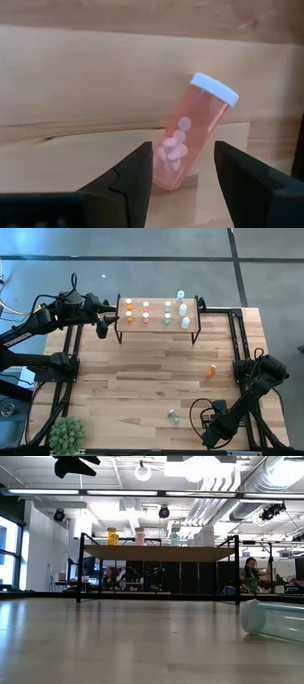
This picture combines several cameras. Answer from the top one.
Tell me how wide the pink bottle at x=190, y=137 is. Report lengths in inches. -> About 1.0 in.
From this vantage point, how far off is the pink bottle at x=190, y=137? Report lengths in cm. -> About 12.2 cm.
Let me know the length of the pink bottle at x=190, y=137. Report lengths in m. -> About 0.072 m.
